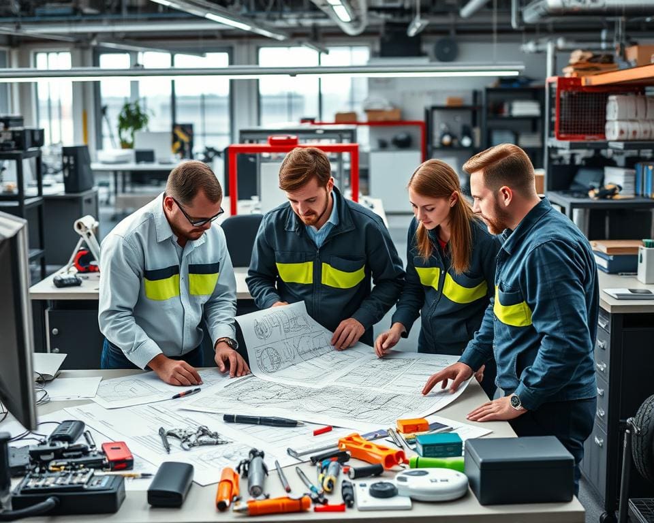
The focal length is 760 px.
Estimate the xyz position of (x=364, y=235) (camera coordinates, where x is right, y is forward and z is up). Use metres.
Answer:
(0.12, 2.45, 0.08)

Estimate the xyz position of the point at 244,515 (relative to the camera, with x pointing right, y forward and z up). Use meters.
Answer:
(-0.15, 1.37, -0.46)

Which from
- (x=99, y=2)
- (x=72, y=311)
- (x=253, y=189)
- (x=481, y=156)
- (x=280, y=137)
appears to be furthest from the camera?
(x=99, y=2)

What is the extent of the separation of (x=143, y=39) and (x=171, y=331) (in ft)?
36.6

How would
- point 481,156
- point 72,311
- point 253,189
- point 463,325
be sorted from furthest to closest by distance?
point 253,189 > point 72,311 > point 463,325 > point 481,156

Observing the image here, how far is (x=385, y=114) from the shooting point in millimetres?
10891

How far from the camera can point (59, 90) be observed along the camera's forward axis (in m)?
12.9

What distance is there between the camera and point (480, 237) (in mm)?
2262

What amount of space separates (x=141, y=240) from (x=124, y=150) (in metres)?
9.04

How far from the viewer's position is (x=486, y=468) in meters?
1.39

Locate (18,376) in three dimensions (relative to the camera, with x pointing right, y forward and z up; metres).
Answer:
(-0.54, 1.33, -0.20)

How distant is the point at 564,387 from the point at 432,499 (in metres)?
0.57

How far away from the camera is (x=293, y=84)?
12500mm

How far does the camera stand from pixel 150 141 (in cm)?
1031

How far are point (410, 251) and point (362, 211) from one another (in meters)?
0.21

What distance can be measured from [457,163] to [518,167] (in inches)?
370

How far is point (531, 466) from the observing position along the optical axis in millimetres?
1402

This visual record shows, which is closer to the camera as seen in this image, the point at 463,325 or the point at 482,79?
the point at 463,325

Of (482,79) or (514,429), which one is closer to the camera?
(514,429)

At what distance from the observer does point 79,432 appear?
5.54 feet

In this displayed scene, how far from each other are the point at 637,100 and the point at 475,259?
2.22m

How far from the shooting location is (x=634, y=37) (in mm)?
10836

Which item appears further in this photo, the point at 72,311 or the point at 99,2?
the point at 99,2
